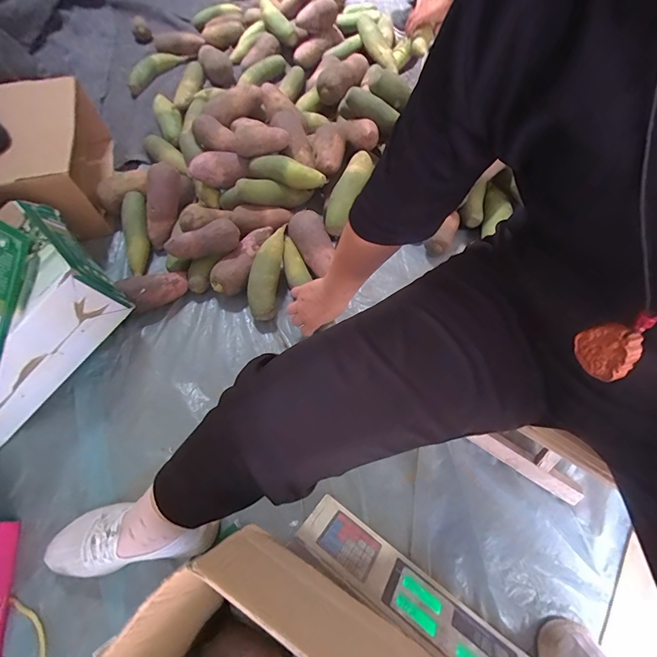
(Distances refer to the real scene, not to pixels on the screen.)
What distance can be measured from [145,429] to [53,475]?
0.488 feet

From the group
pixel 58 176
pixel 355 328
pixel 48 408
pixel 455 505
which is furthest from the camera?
pixel 58 176

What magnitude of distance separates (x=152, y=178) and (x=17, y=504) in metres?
0.641

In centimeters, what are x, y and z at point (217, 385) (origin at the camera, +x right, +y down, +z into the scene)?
(-21.0, 10.7, 68.3)

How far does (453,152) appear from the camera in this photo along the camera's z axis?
0.275m

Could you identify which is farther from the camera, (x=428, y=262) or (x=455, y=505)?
(x=428, y=262)

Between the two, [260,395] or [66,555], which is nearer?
[260,395]

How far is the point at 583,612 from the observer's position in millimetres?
505

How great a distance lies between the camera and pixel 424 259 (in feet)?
2.586

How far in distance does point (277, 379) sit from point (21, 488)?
1.918ft

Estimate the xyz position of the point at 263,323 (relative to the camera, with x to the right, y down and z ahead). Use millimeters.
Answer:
(-133, -10, 743)

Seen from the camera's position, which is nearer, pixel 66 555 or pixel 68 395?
pixel 66 555

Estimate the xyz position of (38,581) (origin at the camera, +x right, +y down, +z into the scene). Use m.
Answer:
(-0.426, 0.372, 0.533)

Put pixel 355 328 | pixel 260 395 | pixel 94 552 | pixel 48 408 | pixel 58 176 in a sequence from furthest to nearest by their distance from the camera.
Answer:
pixel 58 176 > pixel 48 408 > pixel 94 552 > pixel 355 328 > pixel 260 395

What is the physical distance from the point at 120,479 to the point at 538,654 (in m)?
0.659

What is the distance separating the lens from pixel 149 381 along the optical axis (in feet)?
2.261

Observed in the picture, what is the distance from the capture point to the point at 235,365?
2.303 ft

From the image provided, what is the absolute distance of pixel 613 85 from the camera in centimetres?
16.5

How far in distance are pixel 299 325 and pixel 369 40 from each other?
3.190 ft

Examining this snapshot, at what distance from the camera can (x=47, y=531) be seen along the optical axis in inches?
22.54

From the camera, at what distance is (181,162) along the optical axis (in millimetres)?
920

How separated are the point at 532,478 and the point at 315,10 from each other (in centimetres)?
136.7

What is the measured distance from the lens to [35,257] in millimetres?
595
